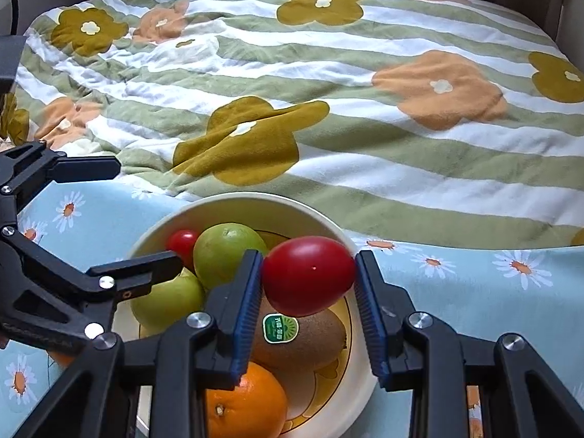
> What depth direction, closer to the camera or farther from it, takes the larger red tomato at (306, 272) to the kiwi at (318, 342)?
Farther
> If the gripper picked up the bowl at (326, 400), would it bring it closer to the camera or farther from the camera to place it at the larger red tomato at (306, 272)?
Closer
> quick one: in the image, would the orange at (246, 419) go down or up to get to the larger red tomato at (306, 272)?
Up
